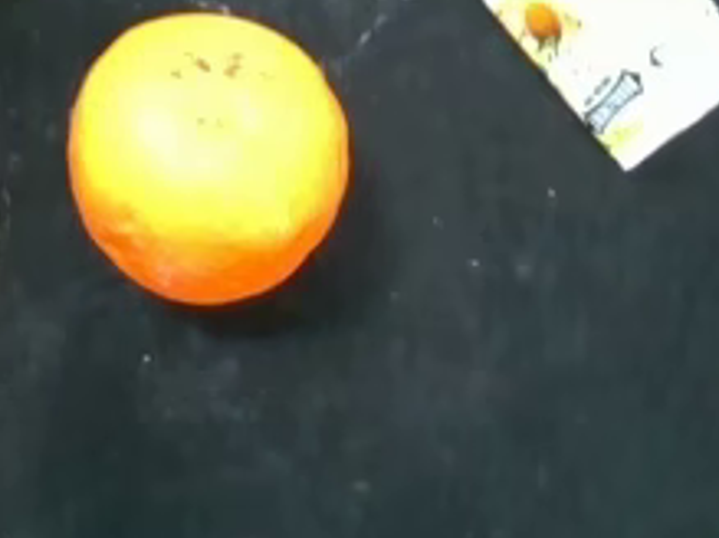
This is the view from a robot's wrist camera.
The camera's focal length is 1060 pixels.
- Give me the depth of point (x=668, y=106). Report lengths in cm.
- 31.9 centimeters
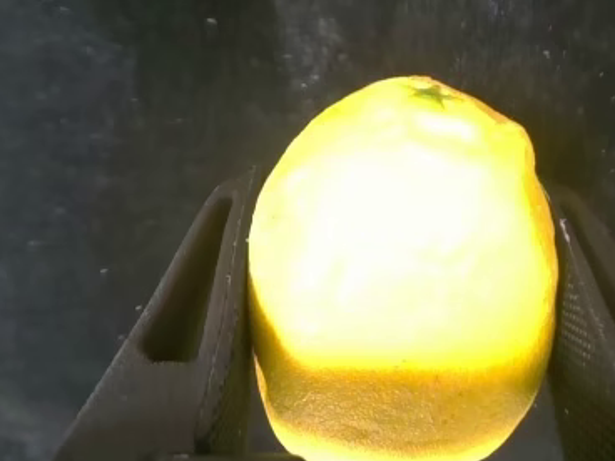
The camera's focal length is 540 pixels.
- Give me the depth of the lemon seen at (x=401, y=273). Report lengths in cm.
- 9.2 centimeters
